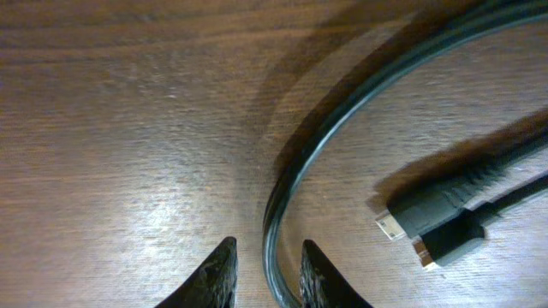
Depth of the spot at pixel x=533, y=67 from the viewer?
approximately 84 mm
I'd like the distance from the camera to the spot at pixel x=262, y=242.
approximately 121 mm
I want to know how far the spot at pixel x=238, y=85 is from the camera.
approximately 93 mm
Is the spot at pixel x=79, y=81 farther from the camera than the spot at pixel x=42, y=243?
no
